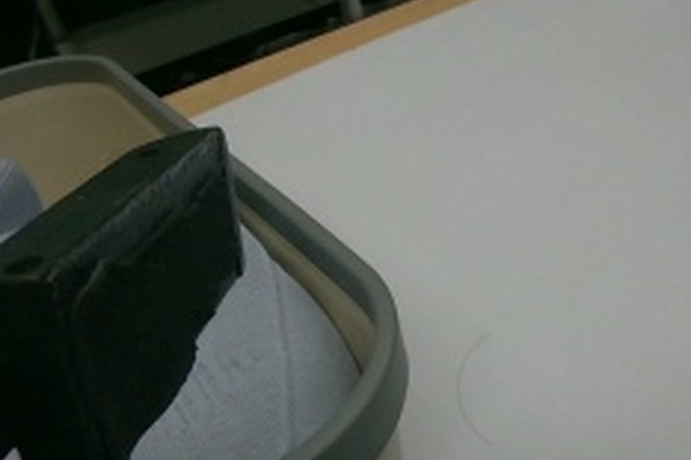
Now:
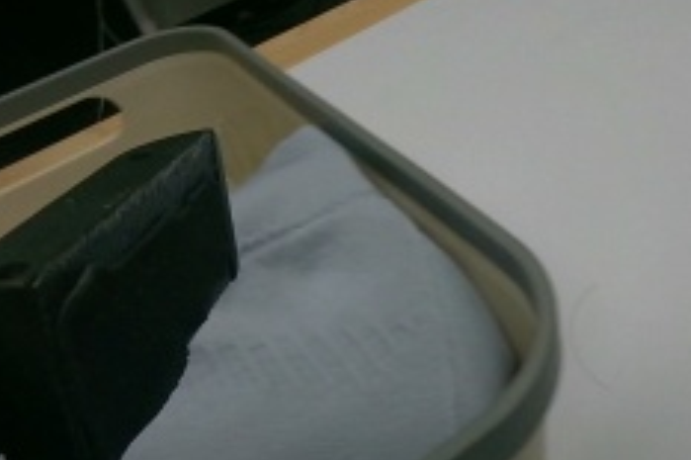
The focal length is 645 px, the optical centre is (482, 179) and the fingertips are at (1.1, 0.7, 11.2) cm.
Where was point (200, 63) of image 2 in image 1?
[83, 95]
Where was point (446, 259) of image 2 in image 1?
[299, 290]
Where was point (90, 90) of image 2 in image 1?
out of view
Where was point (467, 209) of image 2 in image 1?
[323, 236]
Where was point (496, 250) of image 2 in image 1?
[346, 277]
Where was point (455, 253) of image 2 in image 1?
[308, 284]
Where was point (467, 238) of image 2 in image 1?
[321, 268]
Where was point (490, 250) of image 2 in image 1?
[341, 278]
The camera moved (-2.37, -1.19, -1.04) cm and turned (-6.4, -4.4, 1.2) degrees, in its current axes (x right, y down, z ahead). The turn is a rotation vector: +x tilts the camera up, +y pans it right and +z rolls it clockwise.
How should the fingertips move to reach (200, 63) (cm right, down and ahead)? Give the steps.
In image 1: (83, 95)
Lens distortion: small
Corrected for the turn = (83, 95) rotated by (6.4, 4.4, -1.2) degrees = (139, 33)
Disparity in x = 139 - 200 = -61 px
Pixels from centre = 139 - 482 = -343 px
Depth = (focal length * move right - pixels from centre * move ahead) / disparity = (645 * (-2.37) - (-343) * (-1.04)) / (-61) = (-1528.65 - 356.72) / (-61) = -1885.37 / (-61) = 30.9 cm
Right of the camera = (x - centre x) * depth / focal length = (200 - 482) * 30.9 / 645 = -13.5 cm
Down from the camera = (y - centre y) * depth / focal length = (63 - 179) * 30.9 / 645 = -5.6 cm
Offset = (right, down, depth) - fingertips = (-13.5, -5.6, 30.9) - (1.1, 0.7, 11.2) = (-14.6, -6.3, 19.7) cm
Between the fingers? no
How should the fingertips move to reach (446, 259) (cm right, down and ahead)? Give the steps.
In image 1: (299, 290)
Lens distortion: small
Corrected for the turn = (299, 290) rotated by (6.4, 4.4, -1.2) degrees = (355, 219)
Disparity in x = 355 - 446 = -91 px
Pixels from centre = 355 - 482 = -127 px
Depth = (focal length * move right - pixels from centre * move ahead) / disparity = (645 * (-2.37) - (-127) * (-1.04)) / (-91) = (-1528.65 - 132.08) / (-91) = -1660.73 / (-91) = 18.2 cm
Right of the camera = (x - centre x) * depth / focal length = (446 - 482) * 18.2 / 645 = -1.0 cm
Down from the camera = (y - centre y) * depth / focal length = (259 - 179) * 18.2 / 645 = 2.3 cm
Offset = (right, down, depth) - fingertips = (-1.0, 2.3, 18.2) - (1.1, 0.7, 11.2) = (-2.1, 1.6, 7.0) cm
Between the fingers? no
